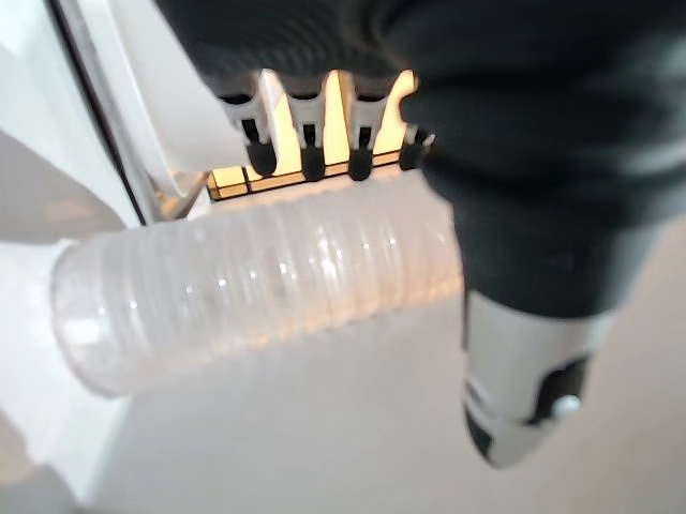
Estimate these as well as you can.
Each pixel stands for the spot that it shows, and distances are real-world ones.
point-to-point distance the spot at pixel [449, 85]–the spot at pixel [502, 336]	4.7cm
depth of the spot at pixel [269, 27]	6.6cm
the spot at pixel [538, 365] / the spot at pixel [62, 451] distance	16.6cm
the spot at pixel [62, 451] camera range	12.7cm
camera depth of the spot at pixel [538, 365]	6.6cm
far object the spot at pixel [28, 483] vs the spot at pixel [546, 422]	The spot at pixel [28, 483]
